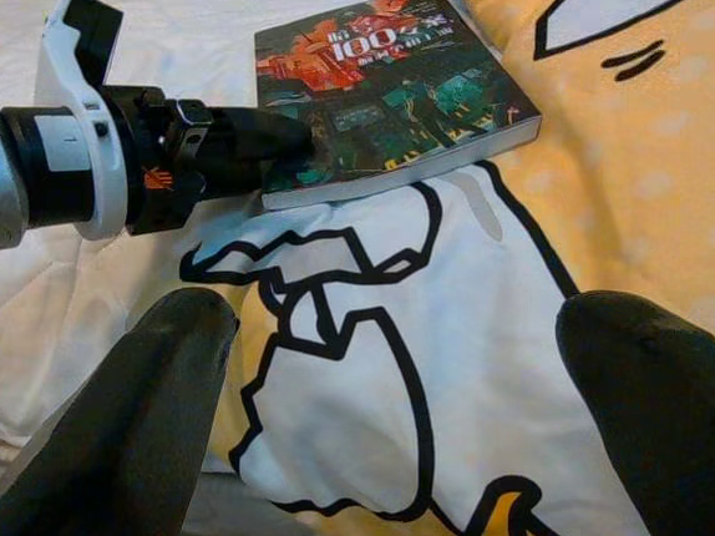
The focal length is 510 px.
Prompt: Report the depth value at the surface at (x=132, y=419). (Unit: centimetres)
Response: 6 centimetres.

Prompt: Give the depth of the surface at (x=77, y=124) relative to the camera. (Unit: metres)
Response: 0.19 metres.

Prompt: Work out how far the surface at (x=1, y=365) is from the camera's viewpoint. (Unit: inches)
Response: 12 inches.

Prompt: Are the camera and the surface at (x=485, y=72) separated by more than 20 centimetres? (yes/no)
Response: Yes.

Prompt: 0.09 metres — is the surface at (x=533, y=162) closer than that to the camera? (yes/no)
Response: No.

